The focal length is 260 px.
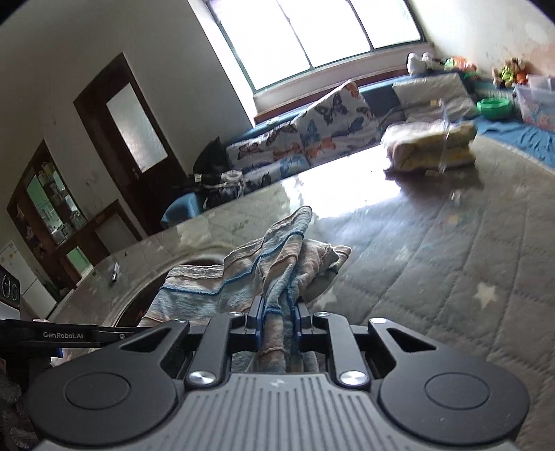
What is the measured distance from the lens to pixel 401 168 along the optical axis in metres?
0.35

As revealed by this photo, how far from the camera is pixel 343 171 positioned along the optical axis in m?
0.47

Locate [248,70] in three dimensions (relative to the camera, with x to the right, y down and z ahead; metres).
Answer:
(-0.305, -1.818, 2.320)

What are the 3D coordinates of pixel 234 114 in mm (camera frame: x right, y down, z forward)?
(-354, -1037, 1930)

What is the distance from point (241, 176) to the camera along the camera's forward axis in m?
1.75

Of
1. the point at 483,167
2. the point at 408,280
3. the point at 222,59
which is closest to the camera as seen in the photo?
the point at 408,280

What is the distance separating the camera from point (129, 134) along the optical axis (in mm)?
2378

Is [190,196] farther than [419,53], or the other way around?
[419,53]

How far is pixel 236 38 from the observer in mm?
2120

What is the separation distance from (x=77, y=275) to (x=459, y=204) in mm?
5080

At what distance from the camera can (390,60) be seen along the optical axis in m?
1.94

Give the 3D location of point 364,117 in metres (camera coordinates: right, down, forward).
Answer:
(0.608, -0.864, 1.593)

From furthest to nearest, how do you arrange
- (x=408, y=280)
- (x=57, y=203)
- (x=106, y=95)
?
(x=57, y=203) > (x=106, y=95) > (x=408, y=280)

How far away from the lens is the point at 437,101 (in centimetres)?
137.9

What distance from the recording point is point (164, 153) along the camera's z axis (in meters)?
2.48

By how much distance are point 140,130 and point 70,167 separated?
104.5 cm

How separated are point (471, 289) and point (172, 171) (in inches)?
103.05

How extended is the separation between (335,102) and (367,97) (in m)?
0.27

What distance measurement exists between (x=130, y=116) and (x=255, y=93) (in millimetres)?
1408

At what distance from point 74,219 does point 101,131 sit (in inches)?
42.44

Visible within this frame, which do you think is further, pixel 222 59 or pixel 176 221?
pixel 222 59

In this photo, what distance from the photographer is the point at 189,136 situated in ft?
6.70

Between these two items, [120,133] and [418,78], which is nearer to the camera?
[418,78]
